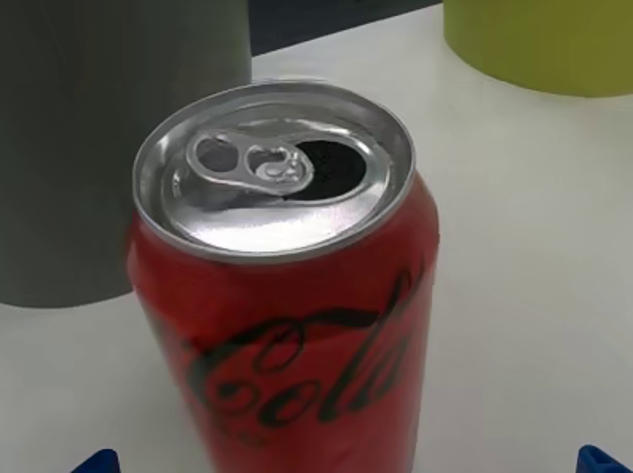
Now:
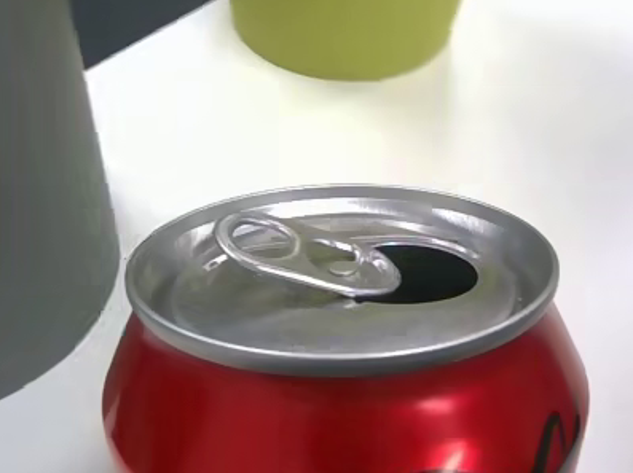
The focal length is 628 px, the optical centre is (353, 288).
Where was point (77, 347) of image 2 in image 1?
hidden
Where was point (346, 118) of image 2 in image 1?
[534, 127]
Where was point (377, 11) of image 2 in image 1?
[595, 14]
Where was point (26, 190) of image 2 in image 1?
[140, 77]
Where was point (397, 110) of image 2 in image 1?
[597, 129]
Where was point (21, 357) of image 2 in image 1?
[110, 266]
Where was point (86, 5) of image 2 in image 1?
hidden
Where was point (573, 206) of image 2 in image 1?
out of view
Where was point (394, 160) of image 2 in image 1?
[577, 176]
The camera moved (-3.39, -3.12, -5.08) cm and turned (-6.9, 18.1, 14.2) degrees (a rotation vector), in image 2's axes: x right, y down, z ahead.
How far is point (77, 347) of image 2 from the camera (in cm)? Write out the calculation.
Match in image 1: hidden, so can't triangulate
Depth ≈ 27.8 cm
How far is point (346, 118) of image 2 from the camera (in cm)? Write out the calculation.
Match in image 1: (534, 127)
Lens distortion: small
With the camera's turn undone = (534, 127) rotated by (6.9, -18.1, -14.2) degrees = (281, 34)
Disparity in y = 34 − 118 = -84 px
Pixels from centre = 34 − 288 = -254 px
Depth = (focal length × move down − pixels from centre × move ahead) ÷ disparity = (628 × (-3.12) − (-254) × (-5.08)) ÷ (-84) = (-1959.36 − 1290.32) ÷ (-84) = -3249.68 ÷ (-84) = 38.7 cm
